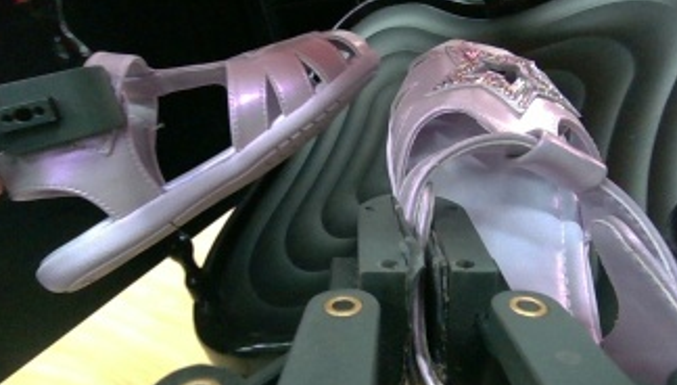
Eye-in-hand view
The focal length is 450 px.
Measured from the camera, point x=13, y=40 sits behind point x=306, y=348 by 86.6cm.
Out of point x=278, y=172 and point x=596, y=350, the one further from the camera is point x=278, y=172.
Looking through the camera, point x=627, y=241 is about 10.2cm away.
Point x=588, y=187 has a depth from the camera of 11.5cm.
